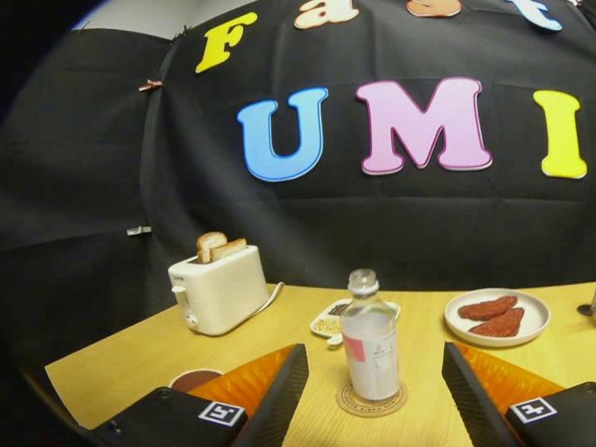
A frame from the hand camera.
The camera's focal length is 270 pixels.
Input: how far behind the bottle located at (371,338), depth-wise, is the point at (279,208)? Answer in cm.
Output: 62 cm
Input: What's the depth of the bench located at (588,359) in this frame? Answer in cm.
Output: 17 cm
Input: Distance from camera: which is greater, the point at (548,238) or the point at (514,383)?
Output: the point at (548,238)
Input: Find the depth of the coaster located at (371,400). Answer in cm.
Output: 24 cm
